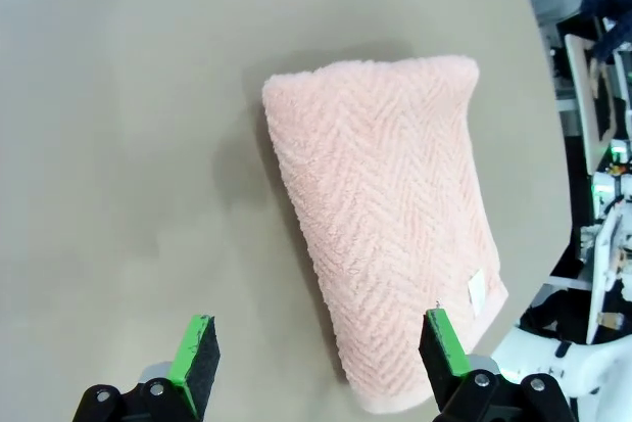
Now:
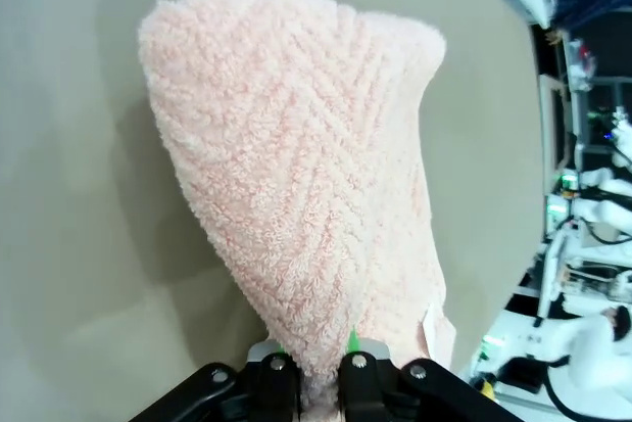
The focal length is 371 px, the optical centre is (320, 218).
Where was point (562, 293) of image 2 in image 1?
[619, 280]
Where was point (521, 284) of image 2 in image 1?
[570, 276]
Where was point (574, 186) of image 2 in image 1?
[624, 158]
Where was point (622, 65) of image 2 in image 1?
out of view
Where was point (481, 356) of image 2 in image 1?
hidden
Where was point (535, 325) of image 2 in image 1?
[558, 354]
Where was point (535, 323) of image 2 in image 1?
[558, 351]
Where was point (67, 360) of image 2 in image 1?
out of view
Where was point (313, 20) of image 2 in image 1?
moved
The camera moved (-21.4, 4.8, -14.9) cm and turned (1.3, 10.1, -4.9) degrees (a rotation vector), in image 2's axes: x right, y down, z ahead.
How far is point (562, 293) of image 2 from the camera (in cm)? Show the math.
Same point in image 1: (619, 280)
Lens distortion: too large to triangulate
Estimated depth ≈ 219.1 cm
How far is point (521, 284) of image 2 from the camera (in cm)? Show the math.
Same point in image 1: (570, 276)
Lens distortion: too large to triangulate
Estimated depth ≈ 199.4 cm
